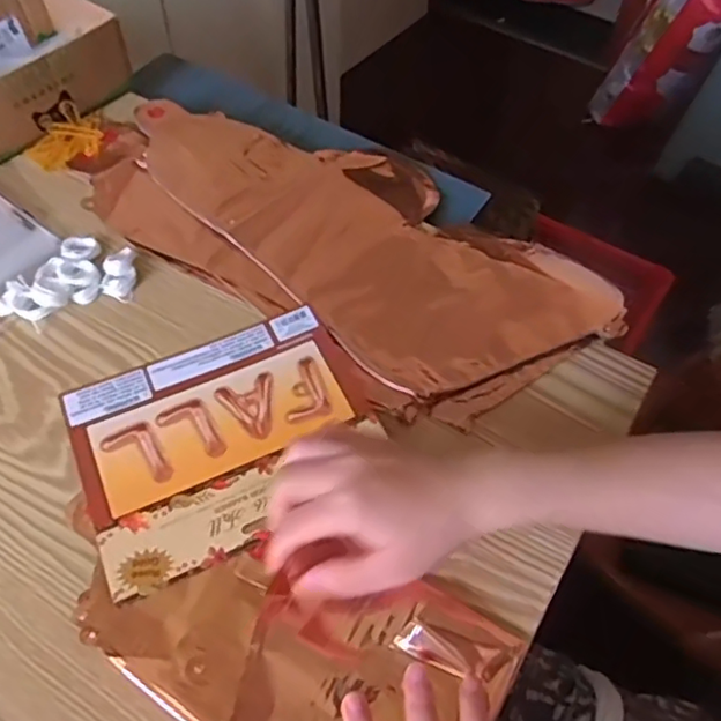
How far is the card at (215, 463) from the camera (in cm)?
46.9
